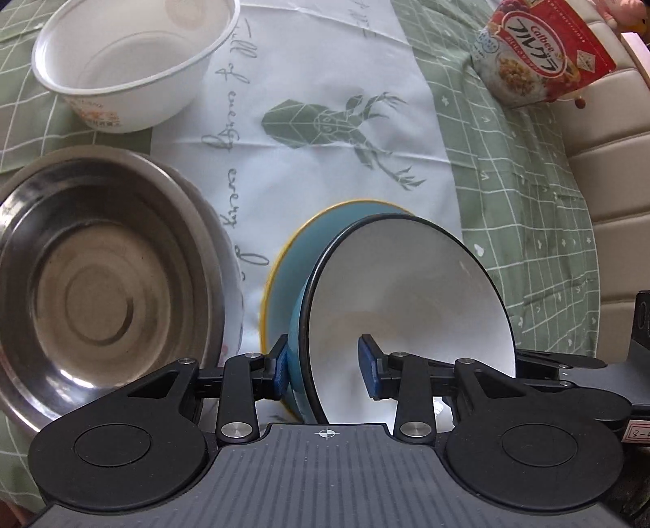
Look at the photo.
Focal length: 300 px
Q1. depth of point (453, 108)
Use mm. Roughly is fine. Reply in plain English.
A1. The camera is separated from point (453, 108) by 338 millimetres.

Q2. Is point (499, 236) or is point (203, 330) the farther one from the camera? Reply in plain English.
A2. Between point (499, 236) and point (203, 330), the more distant from the lens is point (499, 236).

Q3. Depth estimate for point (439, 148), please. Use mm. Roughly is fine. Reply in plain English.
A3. The estimated depth of point (439, 148) from the camera is 312 millimetres.

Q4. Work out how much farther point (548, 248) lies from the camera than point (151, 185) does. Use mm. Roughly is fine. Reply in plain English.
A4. Measured from the camera, point (548, 248) sits behind point (151, 185) by 277 millimetres.

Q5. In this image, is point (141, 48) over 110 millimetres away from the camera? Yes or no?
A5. Yes

